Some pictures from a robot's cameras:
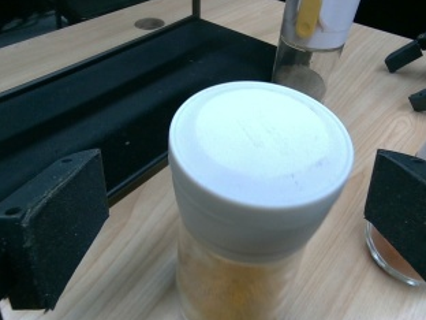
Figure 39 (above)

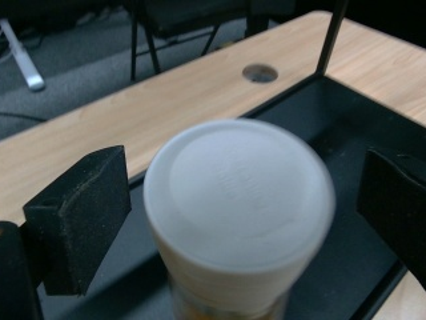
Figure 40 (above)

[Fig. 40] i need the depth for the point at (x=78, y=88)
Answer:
Around 1444 millimeters.
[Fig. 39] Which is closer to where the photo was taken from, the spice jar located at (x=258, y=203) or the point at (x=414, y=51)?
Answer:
The spice jar located at (x=258, y=203) is the nearer one.
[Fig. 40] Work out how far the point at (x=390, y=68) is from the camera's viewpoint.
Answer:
Roughly 408 millimeters from the viewpoint.
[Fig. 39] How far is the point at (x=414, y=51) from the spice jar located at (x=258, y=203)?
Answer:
Just about 410 millimeters.
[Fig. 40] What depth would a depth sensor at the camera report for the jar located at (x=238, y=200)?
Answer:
Roughly 80 millimeters.
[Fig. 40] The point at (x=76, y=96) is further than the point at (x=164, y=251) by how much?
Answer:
Around 1322 millimeters, I think.
